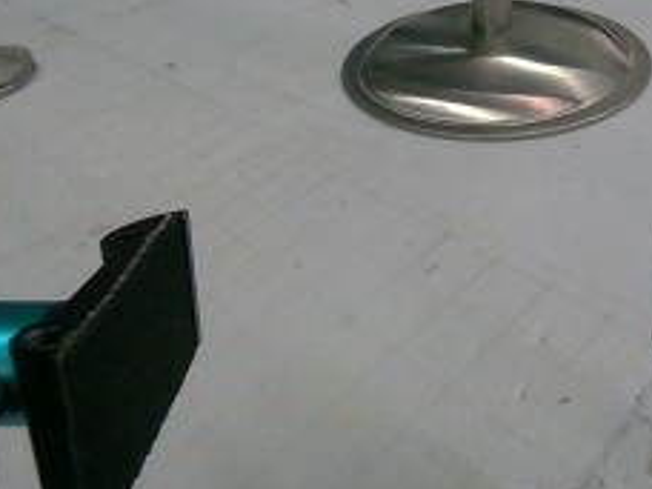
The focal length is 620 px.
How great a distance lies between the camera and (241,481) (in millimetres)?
155

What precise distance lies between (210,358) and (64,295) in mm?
64

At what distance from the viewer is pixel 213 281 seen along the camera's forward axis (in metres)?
0.21

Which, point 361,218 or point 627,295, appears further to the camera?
point 361,218

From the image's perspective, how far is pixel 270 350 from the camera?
0.606 feet

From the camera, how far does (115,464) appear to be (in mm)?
75

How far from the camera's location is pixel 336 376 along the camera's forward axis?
17.4 centimetres

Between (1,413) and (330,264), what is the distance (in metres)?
0.14

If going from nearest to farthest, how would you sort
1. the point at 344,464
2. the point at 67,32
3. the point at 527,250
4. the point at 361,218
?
the point at 344,464
the point at 527,250
the point at 361,218
the point at 67,32

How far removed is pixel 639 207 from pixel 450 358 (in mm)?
91

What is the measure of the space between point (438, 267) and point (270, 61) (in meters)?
0.19

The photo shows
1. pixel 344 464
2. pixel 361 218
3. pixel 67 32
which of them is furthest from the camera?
pixel 67 32

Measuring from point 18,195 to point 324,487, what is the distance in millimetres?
194

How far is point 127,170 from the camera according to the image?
0.894 ft

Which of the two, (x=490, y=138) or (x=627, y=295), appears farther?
(x=490, y=138)

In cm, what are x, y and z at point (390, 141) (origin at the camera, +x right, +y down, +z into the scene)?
(2.8, -4.4, 26.1)

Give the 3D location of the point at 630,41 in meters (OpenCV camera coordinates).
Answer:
(0.147, -0.098, 0.287)

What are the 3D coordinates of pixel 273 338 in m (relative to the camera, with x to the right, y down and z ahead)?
(-0.015, 0.028, 0.188)

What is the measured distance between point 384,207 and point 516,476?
0.358 feet

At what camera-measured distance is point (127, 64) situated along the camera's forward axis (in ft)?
1.19

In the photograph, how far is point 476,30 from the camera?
29.3 cm

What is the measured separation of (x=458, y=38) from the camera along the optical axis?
300 mm

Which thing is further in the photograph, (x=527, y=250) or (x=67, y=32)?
(x=67, y=32)
